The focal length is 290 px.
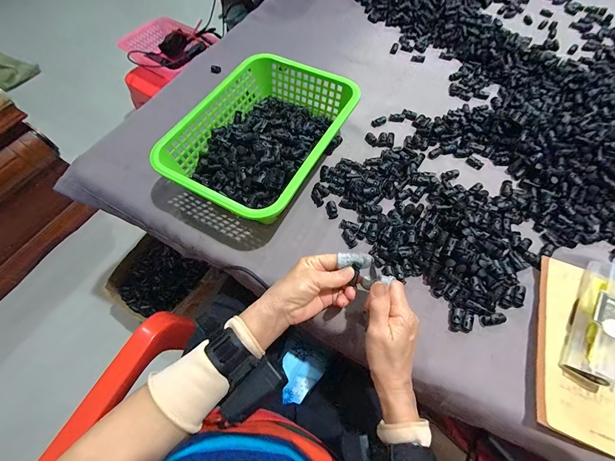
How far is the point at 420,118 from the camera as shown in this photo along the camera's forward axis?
52.9cm

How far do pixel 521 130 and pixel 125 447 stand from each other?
0.68m

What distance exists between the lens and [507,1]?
2.331ft

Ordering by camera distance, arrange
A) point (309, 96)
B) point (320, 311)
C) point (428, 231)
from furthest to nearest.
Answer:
1. point (309, 96)
2. point (428, 231)
3. point (320, 311)

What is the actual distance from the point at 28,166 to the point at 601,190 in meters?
1.31

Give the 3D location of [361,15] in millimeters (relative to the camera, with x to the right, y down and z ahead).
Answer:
(135, -535, 714)

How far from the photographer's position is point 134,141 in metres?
0.58

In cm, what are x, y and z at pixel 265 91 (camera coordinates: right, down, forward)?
(-8.1, -27.2, 55.9)

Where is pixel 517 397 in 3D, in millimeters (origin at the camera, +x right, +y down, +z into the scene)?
(243, 193, 331)

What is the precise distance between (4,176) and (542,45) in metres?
1.38

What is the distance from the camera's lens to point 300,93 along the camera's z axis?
0.53 m

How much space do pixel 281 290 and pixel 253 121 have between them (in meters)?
0.31

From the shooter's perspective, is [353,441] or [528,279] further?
[528,279]

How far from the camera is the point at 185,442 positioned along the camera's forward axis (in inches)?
11.94

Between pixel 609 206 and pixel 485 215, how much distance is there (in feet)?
0.63

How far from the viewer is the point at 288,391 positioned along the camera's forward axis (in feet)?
1.56

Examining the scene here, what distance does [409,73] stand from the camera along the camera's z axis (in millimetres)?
597

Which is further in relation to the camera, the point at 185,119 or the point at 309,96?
the point at 309,96

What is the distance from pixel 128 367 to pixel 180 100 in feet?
1.72

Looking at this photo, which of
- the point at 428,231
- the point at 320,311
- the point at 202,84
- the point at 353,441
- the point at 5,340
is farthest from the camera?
the point at 5,340

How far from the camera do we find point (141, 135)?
1.921 feet

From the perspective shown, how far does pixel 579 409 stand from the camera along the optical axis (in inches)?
12.43

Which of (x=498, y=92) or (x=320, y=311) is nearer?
(x=320, y=311)
